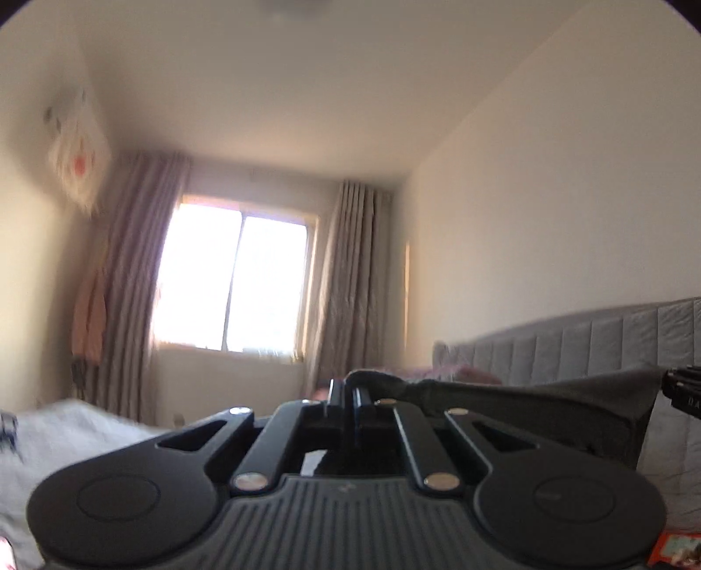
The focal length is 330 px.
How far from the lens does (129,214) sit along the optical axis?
2403 millimetres

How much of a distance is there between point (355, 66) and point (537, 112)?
1.17 meters

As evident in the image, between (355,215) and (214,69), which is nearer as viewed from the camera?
(214,69)

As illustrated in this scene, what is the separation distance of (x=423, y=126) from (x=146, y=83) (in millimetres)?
2177

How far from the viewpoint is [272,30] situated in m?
1.41

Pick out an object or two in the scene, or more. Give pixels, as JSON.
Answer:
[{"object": "bed sheet", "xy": [66, 439]}, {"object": "dark grey garment", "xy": [547, 410]}, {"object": "window", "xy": [236, 280]}]

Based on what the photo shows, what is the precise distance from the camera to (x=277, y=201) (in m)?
2.94

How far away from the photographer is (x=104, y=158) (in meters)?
1.90

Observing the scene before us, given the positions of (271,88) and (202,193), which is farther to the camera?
(202,193)

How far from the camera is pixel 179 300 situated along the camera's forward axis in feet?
8.60

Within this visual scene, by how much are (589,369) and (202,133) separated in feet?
10.06

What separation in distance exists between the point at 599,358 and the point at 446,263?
4.464ft

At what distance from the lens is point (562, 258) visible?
3.822 feet

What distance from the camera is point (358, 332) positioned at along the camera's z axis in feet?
9.32

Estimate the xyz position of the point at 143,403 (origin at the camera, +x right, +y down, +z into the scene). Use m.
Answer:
(-1.637, 0.771, 2.200)

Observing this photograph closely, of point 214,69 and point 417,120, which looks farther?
point 417,120

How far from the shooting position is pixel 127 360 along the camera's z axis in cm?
219.5

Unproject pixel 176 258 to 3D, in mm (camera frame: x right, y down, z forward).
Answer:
(-1535, -452, 2659)
